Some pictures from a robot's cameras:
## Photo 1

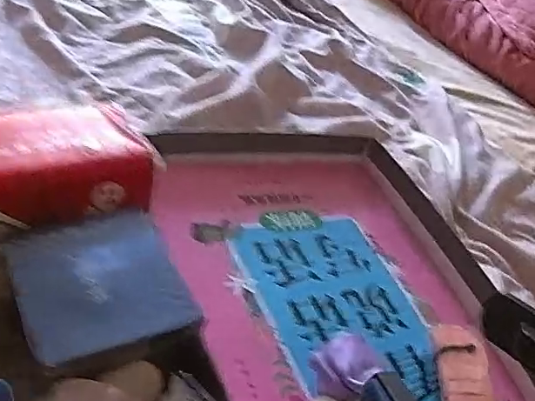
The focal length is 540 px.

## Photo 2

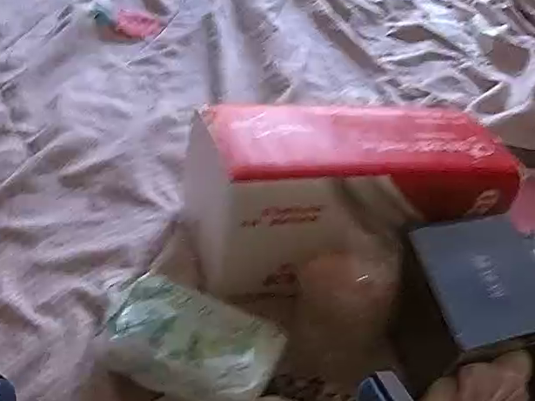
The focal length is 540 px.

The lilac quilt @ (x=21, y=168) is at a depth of 31.3 cm.
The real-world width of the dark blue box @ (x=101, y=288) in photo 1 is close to 7.3 cm.
